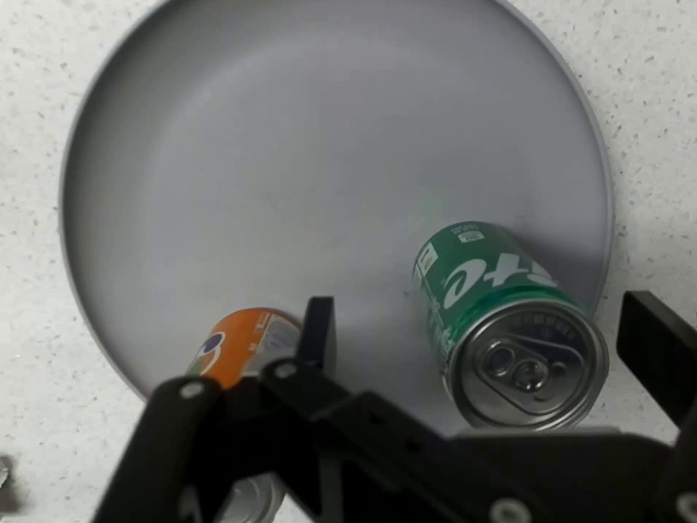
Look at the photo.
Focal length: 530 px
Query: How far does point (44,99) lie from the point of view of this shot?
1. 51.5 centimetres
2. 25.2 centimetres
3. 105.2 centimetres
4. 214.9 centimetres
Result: 2
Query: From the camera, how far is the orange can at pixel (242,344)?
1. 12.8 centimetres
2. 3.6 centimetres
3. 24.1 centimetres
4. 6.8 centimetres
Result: 3
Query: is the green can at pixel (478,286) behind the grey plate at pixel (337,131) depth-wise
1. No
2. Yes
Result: 1
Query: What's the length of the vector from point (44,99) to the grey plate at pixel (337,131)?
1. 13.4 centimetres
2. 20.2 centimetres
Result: 1
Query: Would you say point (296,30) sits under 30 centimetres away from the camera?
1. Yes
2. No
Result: 1
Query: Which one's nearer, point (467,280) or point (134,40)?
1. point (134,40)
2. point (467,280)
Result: 2
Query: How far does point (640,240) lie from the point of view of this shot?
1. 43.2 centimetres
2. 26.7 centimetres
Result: 2
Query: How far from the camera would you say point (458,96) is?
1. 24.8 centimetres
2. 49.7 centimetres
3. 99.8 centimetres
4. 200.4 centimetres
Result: 1
